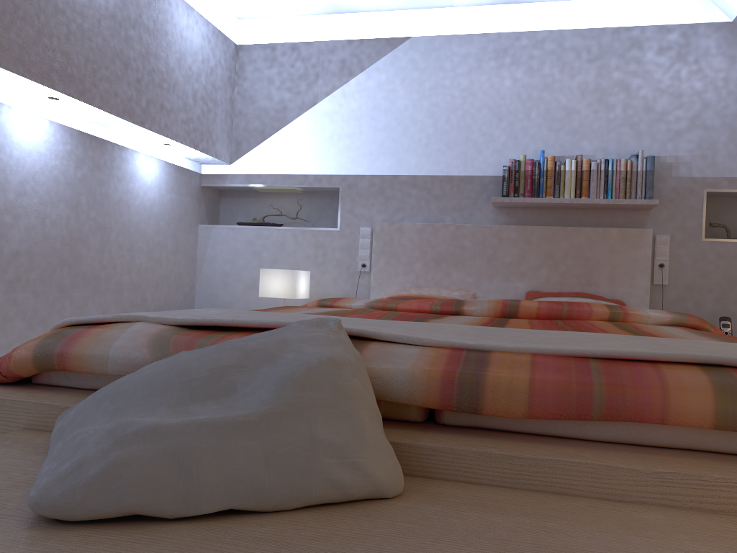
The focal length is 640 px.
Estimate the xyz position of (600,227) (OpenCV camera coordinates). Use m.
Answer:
(1.35, -0.28, 3.72)

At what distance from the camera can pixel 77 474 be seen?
0.77 metres

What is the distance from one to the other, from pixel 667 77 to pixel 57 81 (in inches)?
129

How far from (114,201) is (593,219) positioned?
9.11ft

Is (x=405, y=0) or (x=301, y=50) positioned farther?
(x=301, y=50)

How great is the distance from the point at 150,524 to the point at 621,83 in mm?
3805

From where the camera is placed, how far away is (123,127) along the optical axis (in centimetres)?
343

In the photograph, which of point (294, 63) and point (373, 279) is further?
point (294, 63)

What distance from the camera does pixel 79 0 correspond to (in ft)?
9.48

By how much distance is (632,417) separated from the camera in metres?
1.02

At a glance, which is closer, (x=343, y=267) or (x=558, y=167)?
(x=558, y=167)

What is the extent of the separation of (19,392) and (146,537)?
0.70 m

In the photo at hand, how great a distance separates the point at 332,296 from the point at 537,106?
5.79ft

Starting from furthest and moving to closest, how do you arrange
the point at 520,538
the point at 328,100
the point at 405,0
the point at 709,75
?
the point at 328,100 > the point at 405,0 > the point at 709,75 > the point at 520,538

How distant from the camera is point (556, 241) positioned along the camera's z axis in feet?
12.4

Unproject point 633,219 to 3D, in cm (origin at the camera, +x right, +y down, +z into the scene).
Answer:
(157, -33, 378)

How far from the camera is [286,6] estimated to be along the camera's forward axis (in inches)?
164

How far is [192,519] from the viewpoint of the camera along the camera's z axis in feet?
2.60

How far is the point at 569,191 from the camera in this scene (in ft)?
12.1

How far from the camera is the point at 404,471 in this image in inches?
40.0

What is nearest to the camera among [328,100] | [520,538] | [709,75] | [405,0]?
[520,538]

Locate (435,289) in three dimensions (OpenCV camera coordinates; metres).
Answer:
(0.41, 0.08, 3.92)

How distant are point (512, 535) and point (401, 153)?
11.5ft
